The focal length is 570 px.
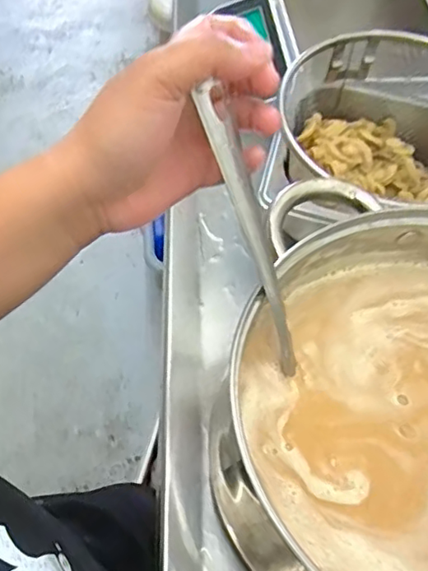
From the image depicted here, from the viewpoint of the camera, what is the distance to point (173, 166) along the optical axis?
309 mm

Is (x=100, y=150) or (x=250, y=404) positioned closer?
(x=100, y=150)

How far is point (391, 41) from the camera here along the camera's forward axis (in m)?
0.525

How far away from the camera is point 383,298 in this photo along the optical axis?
40.0 cm

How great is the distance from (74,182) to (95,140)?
21mm

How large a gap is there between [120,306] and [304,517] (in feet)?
3.589

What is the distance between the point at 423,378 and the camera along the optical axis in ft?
1.212

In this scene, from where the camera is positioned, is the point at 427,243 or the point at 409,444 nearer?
the point at 409,444

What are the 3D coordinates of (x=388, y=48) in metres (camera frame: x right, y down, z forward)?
(0.136, -0.189, 0.531)

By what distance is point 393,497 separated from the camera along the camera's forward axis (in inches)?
12.82

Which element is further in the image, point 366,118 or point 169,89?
point 366,118

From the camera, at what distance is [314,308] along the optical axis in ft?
1.270

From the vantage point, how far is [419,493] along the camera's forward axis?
0.329 metres

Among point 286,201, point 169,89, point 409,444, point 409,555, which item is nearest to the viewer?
point 169,89

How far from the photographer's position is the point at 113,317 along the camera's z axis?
1.343 meters

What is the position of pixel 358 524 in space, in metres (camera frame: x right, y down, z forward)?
(0.075, 0.130, 0.313)

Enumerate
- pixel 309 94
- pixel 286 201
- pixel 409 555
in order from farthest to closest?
pixel 309 94 → pixel 286 201 → pixel 409 555

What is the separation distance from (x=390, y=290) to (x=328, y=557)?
0.179 metres

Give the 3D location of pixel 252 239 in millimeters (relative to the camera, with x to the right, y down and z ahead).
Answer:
(18, -23, 328)

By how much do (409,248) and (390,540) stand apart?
18.3 cm

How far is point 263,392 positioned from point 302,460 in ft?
0.148

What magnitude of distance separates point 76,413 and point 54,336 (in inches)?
7.95

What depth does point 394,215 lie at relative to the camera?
0.378 metres
